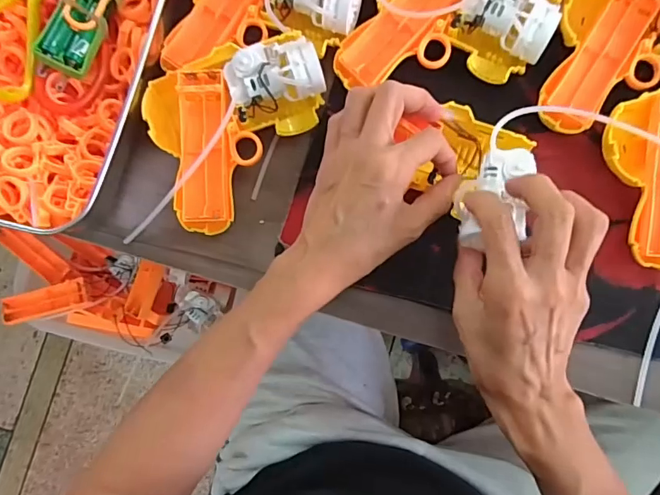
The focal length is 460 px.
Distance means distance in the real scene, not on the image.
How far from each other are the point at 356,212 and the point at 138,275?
370 mm

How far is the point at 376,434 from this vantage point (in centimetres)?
42.7

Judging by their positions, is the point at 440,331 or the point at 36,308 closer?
the point at 440,331

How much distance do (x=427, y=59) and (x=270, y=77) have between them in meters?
0.119

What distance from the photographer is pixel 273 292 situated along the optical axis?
29.9cm

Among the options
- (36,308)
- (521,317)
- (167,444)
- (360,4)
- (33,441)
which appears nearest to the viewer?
(521,317)

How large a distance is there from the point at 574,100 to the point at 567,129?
2.2 centimetres

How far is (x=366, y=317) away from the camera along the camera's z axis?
0.344 m

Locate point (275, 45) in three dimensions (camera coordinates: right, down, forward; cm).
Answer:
(-3.9, -14.6, 34.8)

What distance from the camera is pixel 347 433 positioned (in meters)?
0.420

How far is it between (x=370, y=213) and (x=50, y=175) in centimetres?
23.5

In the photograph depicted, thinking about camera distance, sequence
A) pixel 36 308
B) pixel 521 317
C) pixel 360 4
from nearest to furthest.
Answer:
pixel 521 317
pixel 360 4
pixel 36 308

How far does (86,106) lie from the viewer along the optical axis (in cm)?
35.1

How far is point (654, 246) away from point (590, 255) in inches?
4.21

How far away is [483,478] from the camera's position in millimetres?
409

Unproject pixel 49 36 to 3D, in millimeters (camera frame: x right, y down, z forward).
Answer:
(-191, -143, 327)

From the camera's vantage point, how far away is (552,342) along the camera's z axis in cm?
26.9

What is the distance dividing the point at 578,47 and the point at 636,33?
0.131 ft

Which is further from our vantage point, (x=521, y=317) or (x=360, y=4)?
(x=360, y=4)

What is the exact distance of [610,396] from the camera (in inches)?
13.01

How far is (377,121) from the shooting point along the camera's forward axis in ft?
0.977

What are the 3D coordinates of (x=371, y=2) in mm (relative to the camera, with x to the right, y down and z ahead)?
(32, -185, 369)

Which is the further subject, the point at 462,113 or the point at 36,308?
the point at 36,308
